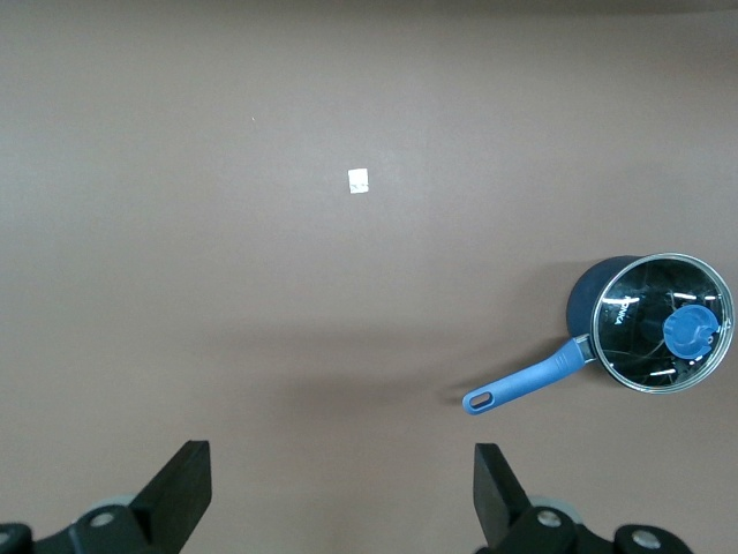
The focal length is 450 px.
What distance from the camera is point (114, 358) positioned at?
617 mm

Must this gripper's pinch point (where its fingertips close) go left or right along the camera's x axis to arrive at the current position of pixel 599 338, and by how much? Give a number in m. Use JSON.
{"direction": "right", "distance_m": 0.281}

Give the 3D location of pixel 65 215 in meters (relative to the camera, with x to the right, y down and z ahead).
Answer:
(-0.414, -0.090, 0.597)

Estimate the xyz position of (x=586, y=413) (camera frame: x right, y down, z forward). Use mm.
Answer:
(304, 187, 631)

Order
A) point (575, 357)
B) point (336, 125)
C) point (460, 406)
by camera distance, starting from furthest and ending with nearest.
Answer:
point (460, 406), point (336, 125), point (575, 357)

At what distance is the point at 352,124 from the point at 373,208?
11.4cm

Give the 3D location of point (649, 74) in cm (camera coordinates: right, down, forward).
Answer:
(36.7, -27.4, 58.6)

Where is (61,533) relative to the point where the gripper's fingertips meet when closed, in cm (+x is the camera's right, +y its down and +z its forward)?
(-6.2, -0.4, -6.1)

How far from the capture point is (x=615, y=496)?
642mm

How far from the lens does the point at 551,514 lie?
104 mm

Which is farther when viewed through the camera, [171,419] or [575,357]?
[171,419]

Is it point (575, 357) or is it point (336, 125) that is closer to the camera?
point (575, 357)

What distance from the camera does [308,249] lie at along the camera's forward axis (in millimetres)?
604

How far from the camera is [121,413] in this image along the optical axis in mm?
625

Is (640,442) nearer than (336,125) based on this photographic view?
No

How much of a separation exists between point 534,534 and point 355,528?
24.61 inches

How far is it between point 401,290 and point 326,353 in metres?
0.135

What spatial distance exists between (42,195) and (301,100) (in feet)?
1.217

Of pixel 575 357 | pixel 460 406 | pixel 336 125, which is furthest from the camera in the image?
pixel 460 406

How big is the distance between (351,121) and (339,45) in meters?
0.098

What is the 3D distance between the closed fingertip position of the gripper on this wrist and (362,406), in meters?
0.476

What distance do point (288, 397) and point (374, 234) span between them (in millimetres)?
255

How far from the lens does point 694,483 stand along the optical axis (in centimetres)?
64.2

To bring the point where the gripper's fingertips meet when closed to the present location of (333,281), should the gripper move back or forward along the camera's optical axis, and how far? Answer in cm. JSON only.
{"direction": "forward", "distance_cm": 44.4}

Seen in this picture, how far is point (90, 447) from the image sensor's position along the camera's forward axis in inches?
24.76

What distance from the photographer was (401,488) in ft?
2.095

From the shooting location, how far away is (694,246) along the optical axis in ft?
2.000
